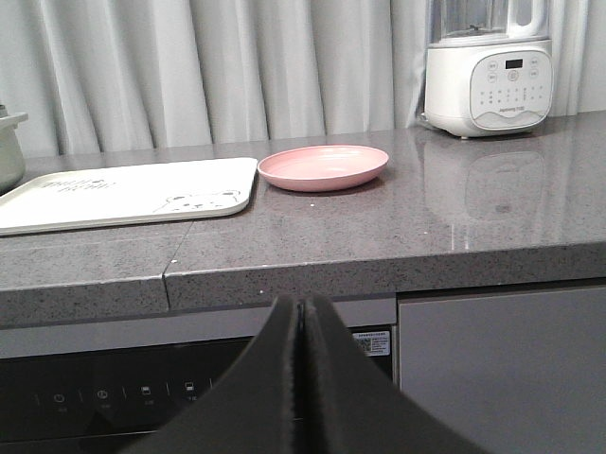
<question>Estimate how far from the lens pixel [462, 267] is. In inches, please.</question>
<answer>18.0</answer>
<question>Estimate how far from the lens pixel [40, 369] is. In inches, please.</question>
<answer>19.8</answer>
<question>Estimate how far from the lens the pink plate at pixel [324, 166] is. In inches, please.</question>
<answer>30.0</answer>
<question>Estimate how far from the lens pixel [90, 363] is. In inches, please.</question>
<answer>19.8</answer>
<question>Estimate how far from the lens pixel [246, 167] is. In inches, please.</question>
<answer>30.8</answer>
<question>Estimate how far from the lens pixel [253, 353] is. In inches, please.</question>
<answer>3.5</answer>
